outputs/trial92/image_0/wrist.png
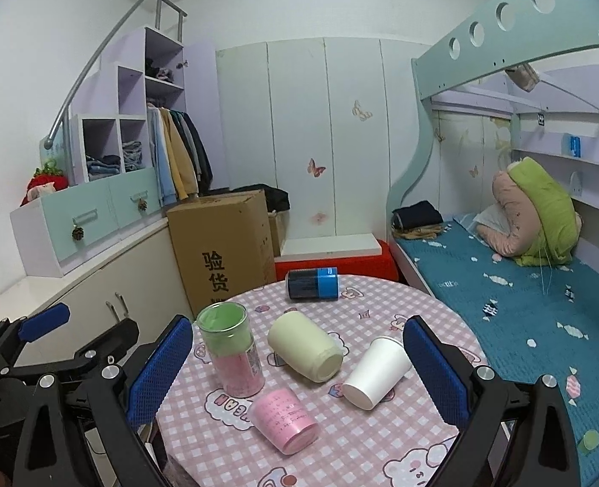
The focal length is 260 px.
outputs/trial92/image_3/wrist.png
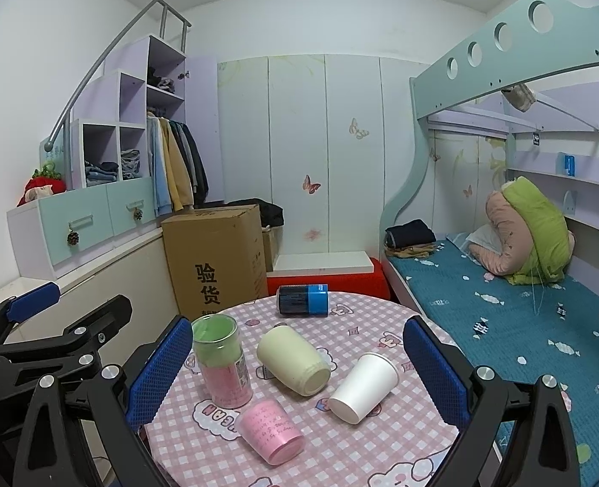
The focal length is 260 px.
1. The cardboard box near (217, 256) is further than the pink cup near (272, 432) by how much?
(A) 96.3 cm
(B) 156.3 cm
A
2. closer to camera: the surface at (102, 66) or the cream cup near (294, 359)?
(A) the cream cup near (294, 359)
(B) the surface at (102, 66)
A
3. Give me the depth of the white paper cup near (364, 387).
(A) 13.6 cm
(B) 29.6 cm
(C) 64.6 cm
B
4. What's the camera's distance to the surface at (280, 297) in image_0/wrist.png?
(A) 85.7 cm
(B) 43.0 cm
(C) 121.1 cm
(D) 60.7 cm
D
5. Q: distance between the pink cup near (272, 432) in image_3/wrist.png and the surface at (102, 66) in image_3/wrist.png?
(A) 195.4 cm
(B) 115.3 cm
A
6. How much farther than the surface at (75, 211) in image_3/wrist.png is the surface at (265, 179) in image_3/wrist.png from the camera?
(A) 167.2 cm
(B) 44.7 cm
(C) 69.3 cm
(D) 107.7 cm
D
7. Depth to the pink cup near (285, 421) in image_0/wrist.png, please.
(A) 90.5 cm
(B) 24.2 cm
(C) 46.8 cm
B
